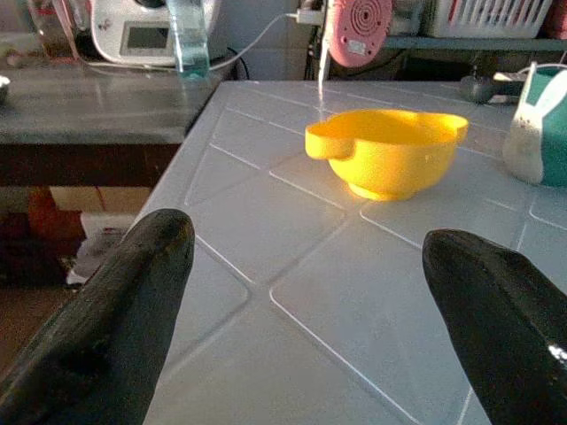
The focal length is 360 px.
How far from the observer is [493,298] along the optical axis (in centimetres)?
7.0

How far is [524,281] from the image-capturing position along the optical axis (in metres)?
0.07

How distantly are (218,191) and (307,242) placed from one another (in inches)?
4.03

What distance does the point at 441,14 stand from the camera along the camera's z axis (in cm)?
68.0

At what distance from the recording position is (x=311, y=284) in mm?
207

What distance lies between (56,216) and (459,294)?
4.061ft

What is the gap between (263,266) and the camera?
0.22 m

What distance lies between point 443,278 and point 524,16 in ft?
2.70

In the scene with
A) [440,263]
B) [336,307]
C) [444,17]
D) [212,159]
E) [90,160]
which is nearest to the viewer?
[440,263]

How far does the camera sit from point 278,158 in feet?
1.23

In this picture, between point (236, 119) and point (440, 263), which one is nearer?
point (440, 263)

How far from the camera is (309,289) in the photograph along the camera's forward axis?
20.4cm

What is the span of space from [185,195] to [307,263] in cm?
13.2

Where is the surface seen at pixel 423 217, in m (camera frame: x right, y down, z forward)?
(0.105, 0.006, 0.275)

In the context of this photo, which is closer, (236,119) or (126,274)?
(126,274)

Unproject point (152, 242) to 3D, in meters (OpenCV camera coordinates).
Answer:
(-0.030, 0.007, 0.080)

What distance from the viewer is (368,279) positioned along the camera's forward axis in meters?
0.21

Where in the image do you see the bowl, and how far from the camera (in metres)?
(390, 150), 0.249 metres
